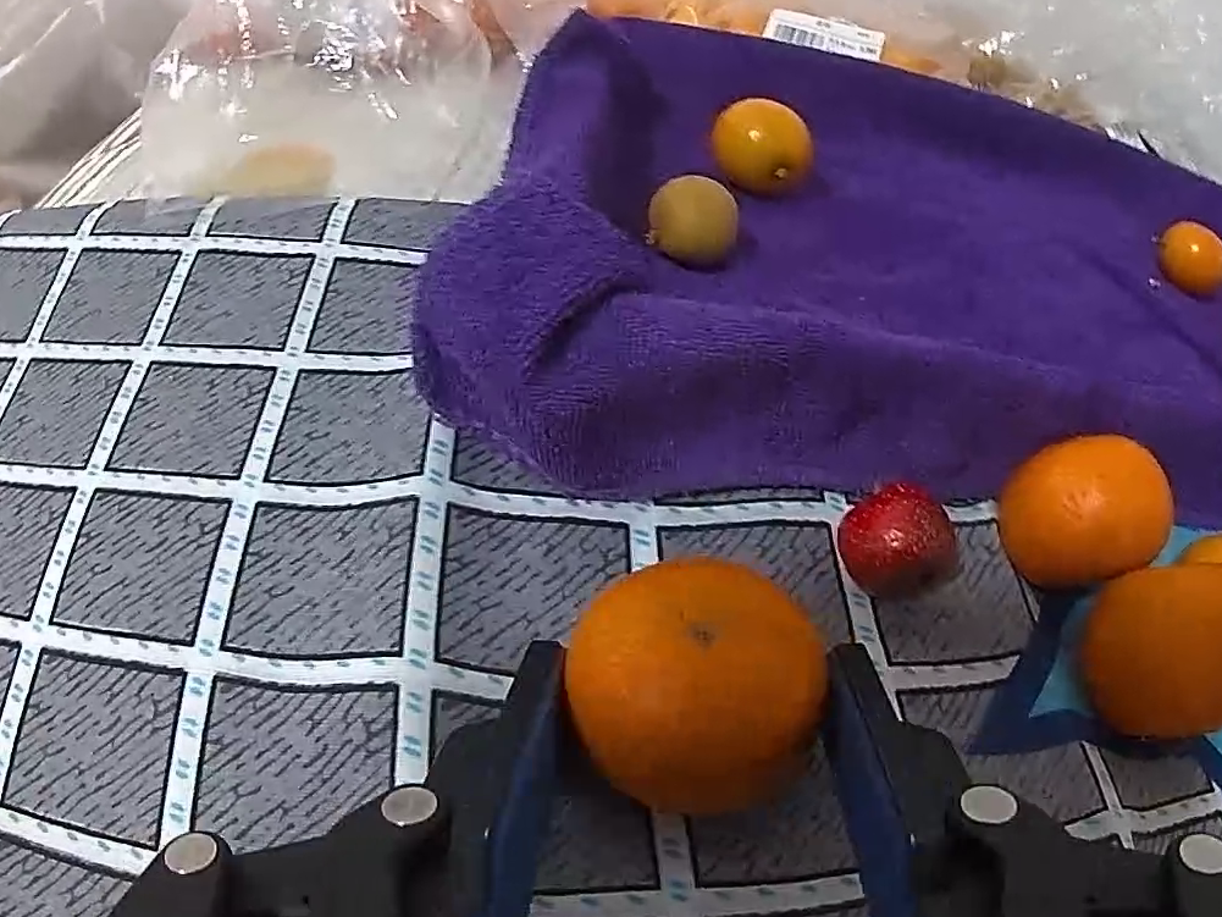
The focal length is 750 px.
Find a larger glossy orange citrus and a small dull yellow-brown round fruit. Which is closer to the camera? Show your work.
Larger glossy orange citrus: at (691, 662), depth ≈ 9.9 cm
Small dull yellow-brown round fruit: at (691, 216), depth ≈ 19.2 cm
Comparison: 9.9 < 19.2
Closer to the camera: larger glossy orange citrus
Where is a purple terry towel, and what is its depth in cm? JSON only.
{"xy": [955, 298], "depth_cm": 21.6}
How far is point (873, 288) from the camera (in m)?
0.210
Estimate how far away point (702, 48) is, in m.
0.266
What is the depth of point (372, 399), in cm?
15.6
